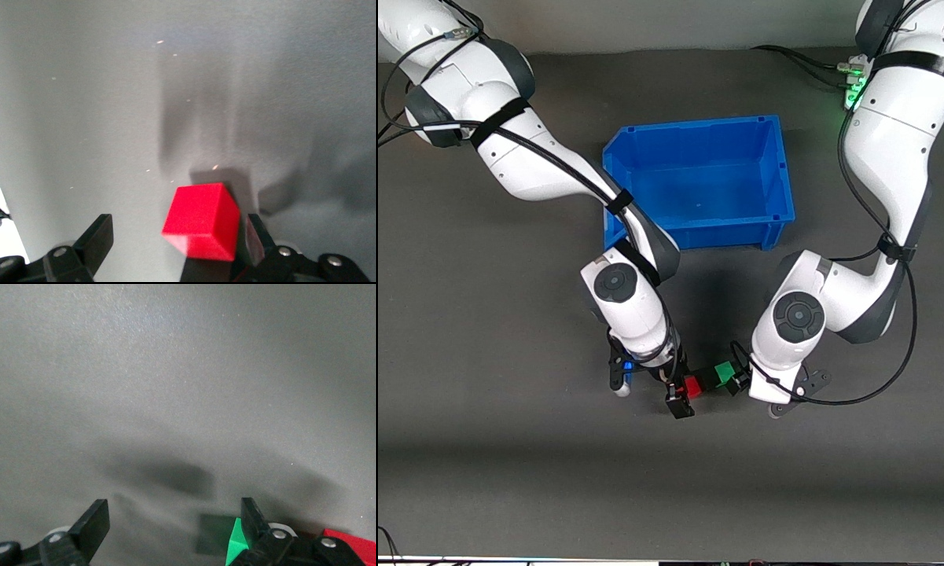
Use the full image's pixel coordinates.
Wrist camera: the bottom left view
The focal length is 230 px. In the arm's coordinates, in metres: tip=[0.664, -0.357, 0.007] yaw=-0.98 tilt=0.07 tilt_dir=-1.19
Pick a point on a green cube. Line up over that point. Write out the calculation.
Green cube: pixel (236, 537)
Spot straight below the gripper: (175, 505)
Gap right in the image ≈ 0.042 m
Gap up in the image ≈ -0.014 m
Image right, in the arm's axes = (cos(yaw), sin(yaw)) = (cos(-0.98), sin(-0.98)) = (0.557, -0.830)
Image up, in the arm's axes = (-sin(yaw), cos(yaw)) = (0.830, 0.557)
Move = gap right * image right + gap up * image up = 0.042 * (0.557, -0.830) + (-0.014) * (0.830, 0.557) = (0.012, -0.043) m
Goal = tip + move = (0.664, -0.357) + (0.012, -0.043) = (0.676, -0.400) m
Distance to move = sqrt(0.012^2 + (-0.043)^2) = 0.045 m
Lined up to begin with (within 0.02 m)? 0.045 >= 0.02, so no
